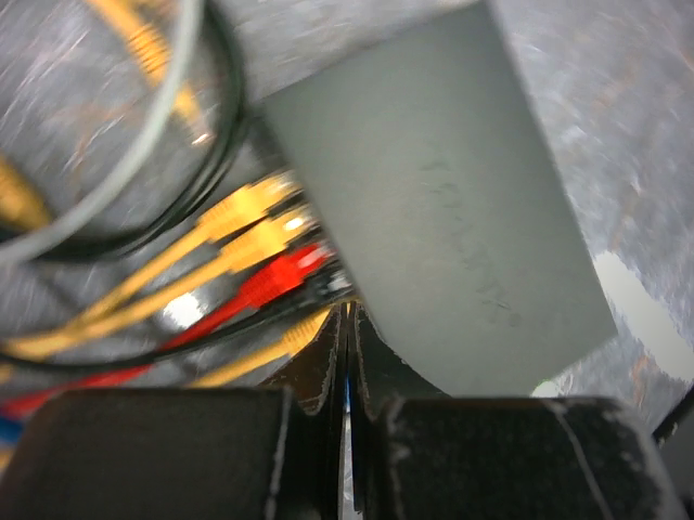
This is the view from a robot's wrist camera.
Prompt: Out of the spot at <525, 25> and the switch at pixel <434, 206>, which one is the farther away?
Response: spot at <525, 25>

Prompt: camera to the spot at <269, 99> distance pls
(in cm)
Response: 15.4

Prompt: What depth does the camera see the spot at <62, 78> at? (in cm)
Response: 15.1

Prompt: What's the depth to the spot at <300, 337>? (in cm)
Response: 17.5

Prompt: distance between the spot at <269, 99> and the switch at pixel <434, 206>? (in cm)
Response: 7.4

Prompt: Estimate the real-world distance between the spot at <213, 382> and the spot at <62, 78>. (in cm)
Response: 12.7

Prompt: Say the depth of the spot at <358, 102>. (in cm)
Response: 16.1

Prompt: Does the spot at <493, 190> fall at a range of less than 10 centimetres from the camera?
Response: nope

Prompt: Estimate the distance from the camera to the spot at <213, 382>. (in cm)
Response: 17.2

